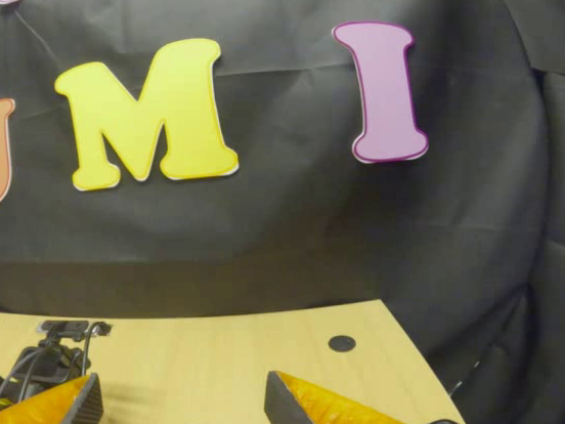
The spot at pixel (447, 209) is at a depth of 65.1 cm.
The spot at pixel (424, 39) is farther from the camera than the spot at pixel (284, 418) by 43.4 cm.
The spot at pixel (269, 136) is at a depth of 59.4 cm.
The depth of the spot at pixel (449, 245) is 67.3 cm.
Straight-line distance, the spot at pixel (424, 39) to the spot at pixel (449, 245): 49.0 cm.
